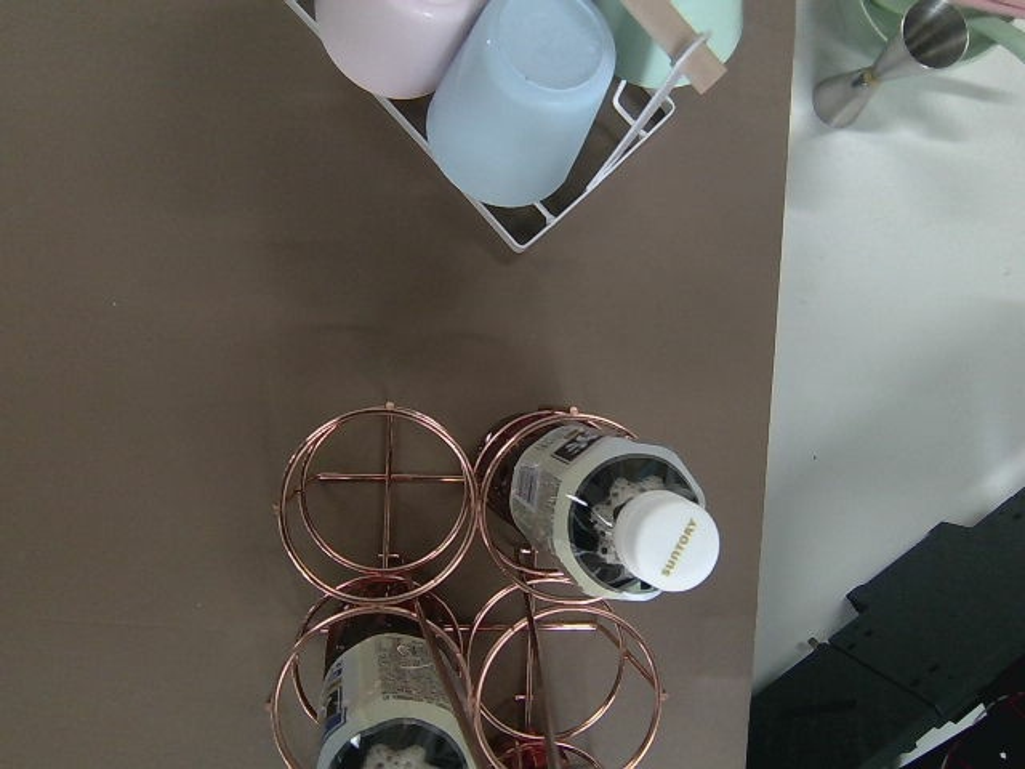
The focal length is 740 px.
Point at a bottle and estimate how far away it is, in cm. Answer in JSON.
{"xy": [610, 503], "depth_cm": 26.6}
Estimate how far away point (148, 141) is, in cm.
42.4
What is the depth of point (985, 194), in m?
0.596
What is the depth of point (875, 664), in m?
0.478
